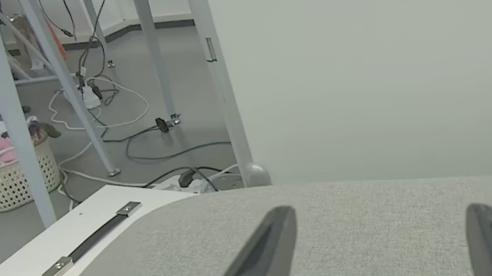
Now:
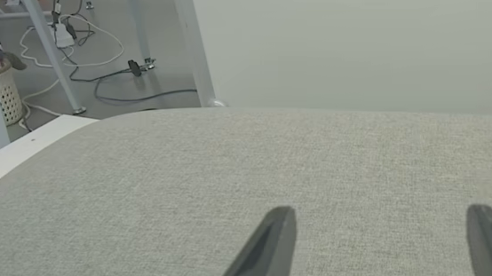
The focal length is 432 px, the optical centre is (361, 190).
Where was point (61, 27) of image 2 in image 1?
[88, 90]
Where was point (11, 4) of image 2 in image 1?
[36, 69]
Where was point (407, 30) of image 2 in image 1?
[437, 90]
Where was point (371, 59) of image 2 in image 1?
[403, 118]
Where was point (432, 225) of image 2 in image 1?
out of view
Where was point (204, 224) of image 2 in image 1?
out of view
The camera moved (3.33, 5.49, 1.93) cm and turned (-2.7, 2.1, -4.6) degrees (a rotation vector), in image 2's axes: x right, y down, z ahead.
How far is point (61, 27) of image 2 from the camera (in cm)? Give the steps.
Match in image 1: (88, 90)
Lens distortion: too large to triangulate
Depth ≈ 164.7 cm
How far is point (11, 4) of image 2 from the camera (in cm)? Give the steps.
Match in image 1: (36, 69)
Lens distortion: too large to triangulate
Depth ≈ 205.0 cm
